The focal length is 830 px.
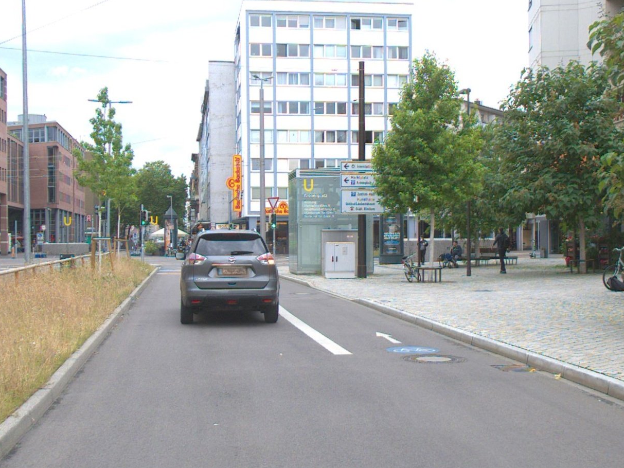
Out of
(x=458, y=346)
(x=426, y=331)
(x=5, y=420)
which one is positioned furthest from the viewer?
(x=426, y=331)

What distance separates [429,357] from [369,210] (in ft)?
72.5

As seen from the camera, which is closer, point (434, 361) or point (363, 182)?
point (434, 361)

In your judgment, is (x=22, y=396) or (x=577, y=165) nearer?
(x=22, y=396)

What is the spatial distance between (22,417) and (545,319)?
10.8 m

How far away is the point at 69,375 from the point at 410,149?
21.5m

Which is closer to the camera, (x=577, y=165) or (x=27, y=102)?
(x=27, y=102)

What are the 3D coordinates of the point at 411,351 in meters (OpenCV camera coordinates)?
(1.39, 1.57, 11.69)

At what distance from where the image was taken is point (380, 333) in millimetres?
14057

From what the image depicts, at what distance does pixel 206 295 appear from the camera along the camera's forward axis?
14.2 meters

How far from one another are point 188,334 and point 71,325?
2.10 meters

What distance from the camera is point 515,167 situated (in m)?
34.3

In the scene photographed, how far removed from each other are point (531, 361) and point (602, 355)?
2.79ft

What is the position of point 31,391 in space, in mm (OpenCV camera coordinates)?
(-2560, 1372, 7536)

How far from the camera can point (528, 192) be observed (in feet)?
103

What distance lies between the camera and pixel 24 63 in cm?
2181

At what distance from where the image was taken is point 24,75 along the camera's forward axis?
2180 cm

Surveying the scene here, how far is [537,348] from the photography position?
1096cm

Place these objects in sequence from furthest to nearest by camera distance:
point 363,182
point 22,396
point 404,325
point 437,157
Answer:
point 363,182, point 437,157, point 404,325, point 22,396

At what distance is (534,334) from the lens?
12666mm

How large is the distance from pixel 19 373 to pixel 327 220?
28.6 meters

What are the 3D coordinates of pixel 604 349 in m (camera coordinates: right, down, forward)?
(3.83, 1.44, 10.93)

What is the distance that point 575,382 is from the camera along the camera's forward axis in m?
9.17
